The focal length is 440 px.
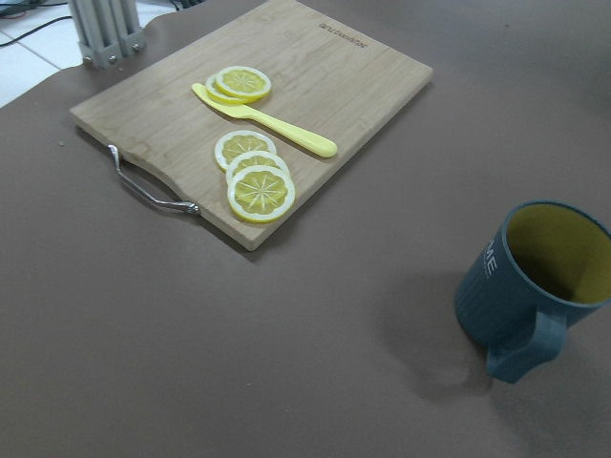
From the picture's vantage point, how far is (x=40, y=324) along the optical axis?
1.056 ft

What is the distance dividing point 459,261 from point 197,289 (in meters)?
0.224

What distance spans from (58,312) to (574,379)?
0.389 m

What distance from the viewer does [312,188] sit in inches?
16.04

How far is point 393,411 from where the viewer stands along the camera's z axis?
1.014ft

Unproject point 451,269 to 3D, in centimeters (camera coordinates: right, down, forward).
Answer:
(12.5, 3.3, 38.3)

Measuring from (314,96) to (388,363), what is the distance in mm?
288

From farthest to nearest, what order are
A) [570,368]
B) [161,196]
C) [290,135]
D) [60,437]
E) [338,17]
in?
[338,17] → [290,135] → [161,196] → [570,368] → [60,437]

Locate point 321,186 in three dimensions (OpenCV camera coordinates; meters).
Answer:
(0.014, -0.043, 0.421)

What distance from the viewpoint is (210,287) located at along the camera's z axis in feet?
1.155

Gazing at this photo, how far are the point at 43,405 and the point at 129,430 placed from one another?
60 millimetres

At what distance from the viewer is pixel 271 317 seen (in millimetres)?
342

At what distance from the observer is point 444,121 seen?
49.9cm

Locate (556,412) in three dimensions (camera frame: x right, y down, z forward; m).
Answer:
(0.180, 0.130, 0.318)

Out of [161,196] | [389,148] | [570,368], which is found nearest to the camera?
[570,368]

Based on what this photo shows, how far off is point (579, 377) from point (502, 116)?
0.302 metres

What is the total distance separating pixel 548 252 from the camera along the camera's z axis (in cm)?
33.9

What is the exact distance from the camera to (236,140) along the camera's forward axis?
1.384 feet

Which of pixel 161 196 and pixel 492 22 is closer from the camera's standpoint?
pixel 161 196

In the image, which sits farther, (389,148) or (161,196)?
(389,148)

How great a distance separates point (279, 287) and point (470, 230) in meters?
0.187

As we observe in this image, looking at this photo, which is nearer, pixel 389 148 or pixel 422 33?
pixel 389 148

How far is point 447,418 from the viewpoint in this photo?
31.0 centimetres
